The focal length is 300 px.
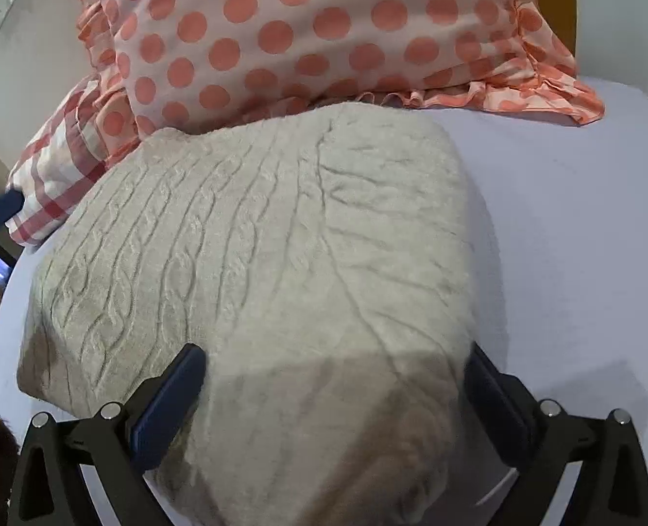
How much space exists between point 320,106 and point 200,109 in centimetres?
11.0

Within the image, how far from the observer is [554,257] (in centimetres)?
11.7

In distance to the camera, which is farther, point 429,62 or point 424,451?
point 429,62

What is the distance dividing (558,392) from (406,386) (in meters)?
0.08

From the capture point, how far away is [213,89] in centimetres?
21.1

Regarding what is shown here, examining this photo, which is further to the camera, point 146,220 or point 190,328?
point 146,220

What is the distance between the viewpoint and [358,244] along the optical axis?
0.11 m

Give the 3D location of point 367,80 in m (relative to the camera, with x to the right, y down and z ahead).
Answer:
(0.036, -0.151, 0.213)

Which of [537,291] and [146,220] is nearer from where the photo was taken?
[537,291]

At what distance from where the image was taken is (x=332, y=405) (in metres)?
0.08

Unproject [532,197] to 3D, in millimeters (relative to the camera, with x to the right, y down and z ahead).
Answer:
(119, -38, 139)

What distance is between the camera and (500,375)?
7.8 cm

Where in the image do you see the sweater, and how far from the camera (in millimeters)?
(273, 255), 115 millimeters

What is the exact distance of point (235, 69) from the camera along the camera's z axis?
0.20 meters

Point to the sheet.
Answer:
[598, 246]

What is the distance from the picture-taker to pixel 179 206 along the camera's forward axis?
0.14m

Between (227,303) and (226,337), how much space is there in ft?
0.05

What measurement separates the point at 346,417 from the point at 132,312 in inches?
3.93

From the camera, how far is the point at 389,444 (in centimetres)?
6.9
